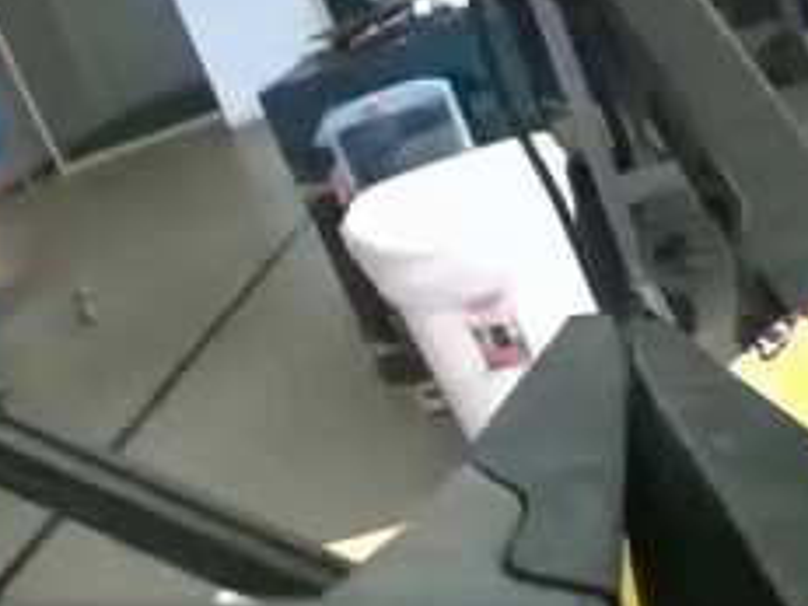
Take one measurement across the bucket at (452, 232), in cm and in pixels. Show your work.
Real span ≈ 35.5 cm
Opposite edges: (407, 321), (558, 226)
Span in pixels = sqrt((558 - 407)^2 + (321 - 226)^2) = 178 px
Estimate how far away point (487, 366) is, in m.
2.201
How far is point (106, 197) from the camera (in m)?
5.099
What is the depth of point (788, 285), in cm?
36.5
